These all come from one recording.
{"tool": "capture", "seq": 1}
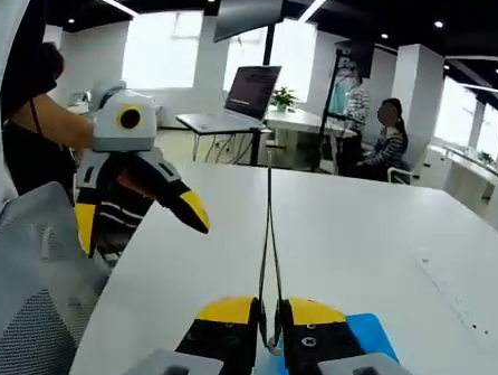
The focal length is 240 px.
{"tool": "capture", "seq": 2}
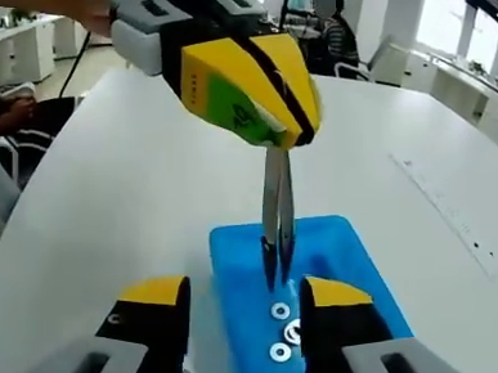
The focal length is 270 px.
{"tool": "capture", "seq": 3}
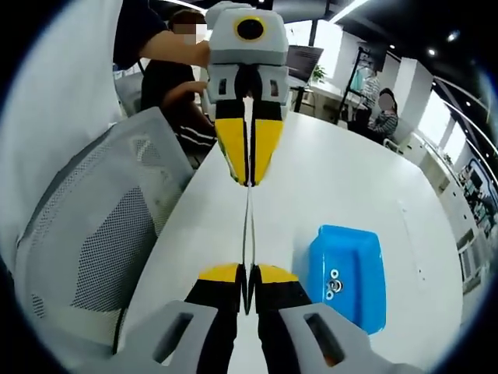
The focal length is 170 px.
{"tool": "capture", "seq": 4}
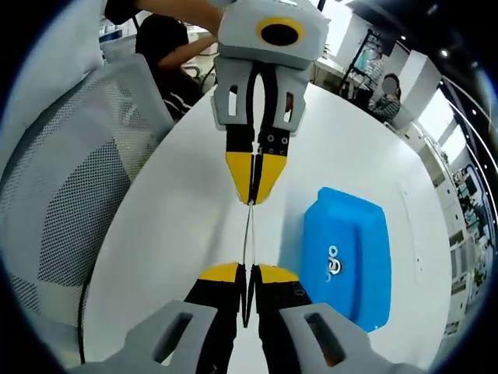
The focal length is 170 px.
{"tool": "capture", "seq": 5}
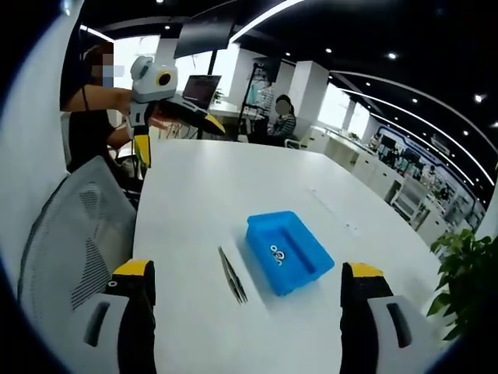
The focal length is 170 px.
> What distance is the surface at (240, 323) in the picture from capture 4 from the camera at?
The camera is 12.8 cm from the surface at (240, 323) in the picture from capture 4.
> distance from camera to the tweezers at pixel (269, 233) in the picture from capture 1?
45.8 cm from the camera.
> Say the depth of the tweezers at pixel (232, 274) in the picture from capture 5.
The camera is 26.6 cm from the tweezers at pixel (232, 274) in the picture from capture 5.
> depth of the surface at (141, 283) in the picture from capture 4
12.7 cm.
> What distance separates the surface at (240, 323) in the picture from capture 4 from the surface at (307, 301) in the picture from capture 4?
That's roughly 11.4 cm.
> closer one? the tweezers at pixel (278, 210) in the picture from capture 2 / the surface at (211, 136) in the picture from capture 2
The nearer one is the tweezers at pixel (278, 210) in the picture from capture 2.
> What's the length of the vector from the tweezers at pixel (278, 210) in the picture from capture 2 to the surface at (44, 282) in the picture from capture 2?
That's roughly 22.4 cm.
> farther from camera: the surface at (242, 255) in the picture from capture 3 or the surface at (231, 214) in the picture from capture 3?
The surface at (231, 214) in the picture from capture 3 is the more distant one.
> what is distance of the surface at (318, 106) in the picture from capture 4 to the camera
About 43.2 cm.
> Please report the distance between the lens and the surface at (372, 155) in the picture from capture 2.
Somewhere near 43.8 cm.
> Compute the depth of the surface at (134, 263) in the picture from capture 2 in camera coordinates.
Maybe 22.7 cm.
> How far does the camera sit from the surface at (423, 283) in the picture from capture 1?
32.7 cm, roughly.
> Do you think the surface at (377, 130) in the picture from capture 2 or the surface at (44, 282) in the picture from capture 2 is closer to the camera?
Going with the surface at (44, 282) in the picture from capture 2.
